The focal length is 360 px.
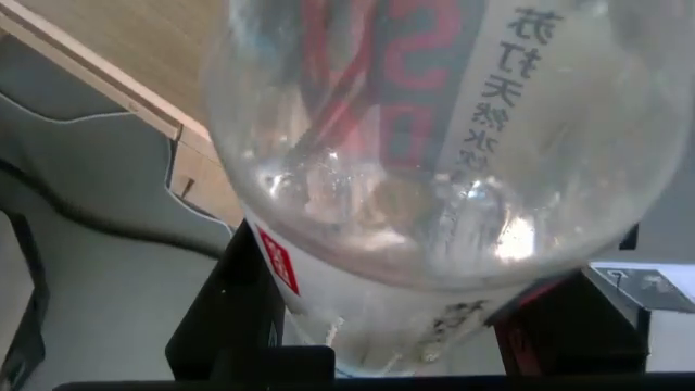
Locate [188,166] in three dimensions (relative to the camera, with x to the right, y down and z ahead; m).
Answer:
(-0.220, -0.035, 0.494)

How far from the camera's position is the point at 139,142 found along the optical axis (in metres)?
0.965

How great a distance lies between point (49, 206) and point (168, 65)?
2.515ft

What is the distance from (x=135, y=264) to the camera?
0.932 m

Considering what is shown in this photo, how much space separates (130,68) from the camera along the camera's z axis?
32.7cm

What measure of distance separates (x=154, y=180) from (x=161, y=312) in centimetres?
35.7

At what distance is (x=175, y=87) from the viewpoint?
34.3cm

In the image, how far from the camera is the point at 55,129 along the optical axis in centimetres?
87.8

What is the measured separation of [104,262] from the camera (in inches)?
35.36

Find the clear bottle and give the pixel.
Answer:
(456, 141)

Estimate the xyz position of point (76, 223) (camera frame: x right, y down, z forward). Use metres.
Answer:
(-0.672, 0.078, 0.877)

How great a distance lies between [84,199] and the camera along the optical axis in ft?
2.923

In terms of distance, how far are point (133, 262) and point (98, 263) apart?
3.00 inches

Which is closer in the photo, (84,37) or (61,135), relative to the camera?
(84,37)

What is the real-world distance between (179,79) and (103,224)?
74.8 centimetres

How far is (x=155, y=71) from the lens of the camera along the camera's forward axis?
33.7cm

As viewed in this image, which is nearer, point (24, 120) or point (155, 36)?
point (155, 36)
